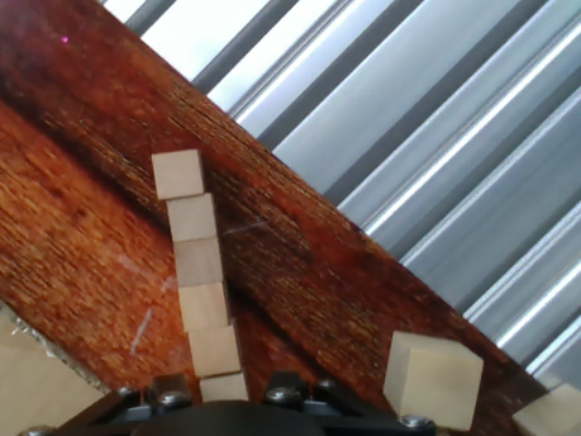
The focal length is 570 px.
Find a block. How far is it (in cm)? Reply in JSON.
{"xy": [431, 388], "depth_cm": 23.6}
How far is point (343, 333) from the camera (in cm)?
26.6
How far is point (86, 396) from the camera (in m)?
0.263
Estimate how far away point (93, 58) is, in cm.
26.2
